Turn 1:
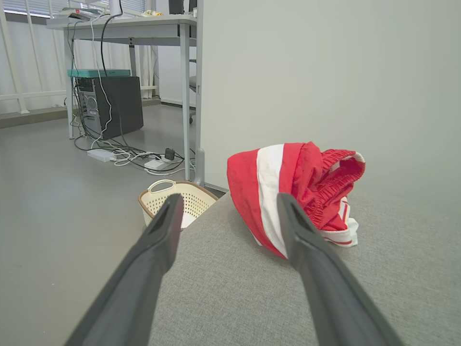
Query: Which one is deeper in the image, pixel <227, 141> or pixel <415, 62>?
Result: Pixel <227, 141>
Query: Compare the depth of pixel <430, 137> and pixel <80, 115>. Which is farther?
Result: Pixel <80, 115>
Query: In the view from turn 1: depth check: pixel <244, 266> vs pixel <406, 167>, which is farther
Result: Pixel <406, 167>
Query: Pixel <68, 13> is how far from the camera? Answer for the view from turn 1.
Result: 1.448 metres
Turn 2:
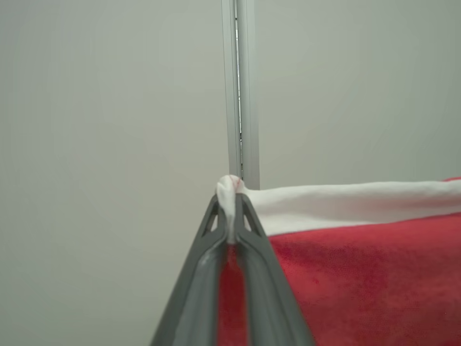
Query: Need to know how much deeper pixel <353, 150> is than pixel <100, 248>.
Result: 0.156 metres
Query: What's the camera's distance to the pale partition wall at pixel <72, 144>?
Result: 0.428 metres
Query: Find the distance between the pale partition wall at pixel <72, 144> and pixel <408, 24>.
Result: 0.782 metres
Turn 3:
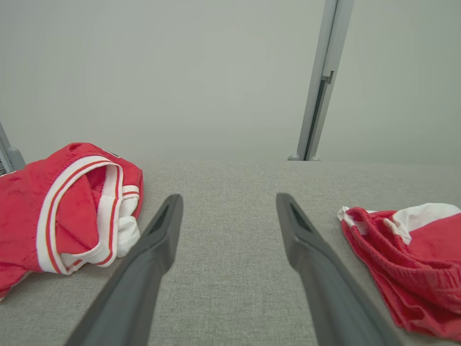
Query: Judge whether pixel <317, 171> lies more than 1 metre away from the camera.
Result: Nope
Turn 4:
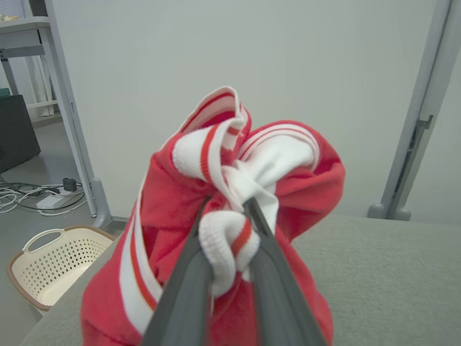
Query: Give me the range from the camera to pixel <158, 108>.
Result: 0.720 metres
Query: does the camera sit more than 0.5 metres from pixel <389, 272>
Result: Nope
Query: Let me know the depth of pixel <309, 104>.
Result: 0.627 metres
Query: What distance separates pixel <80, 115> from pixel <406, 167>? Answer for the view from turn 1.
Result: 2.154 metres
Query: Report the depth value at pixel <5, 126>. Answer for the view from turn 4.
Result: 1.593 metres
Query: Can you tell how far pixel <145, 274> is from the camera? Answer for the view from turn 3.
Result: 0.065 metres
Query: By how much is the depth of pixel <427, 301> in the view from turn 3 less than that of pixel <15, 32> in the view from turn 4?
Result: 0.681 metres
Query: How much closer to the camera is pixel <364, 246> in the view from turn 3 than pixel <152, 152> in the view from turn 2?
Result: 0.247 metres
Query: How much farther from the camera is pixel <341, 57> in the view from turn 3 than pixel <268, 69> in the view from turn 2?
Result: 0.105 metres
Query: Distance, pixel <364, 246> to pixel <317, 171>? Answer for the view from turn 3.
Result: 0.217 metres
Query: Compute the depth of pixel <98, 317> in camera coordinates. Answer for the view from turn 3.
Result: 0.051 metres
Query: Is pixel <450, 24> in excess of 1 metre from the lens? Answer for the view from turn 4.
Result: Nope
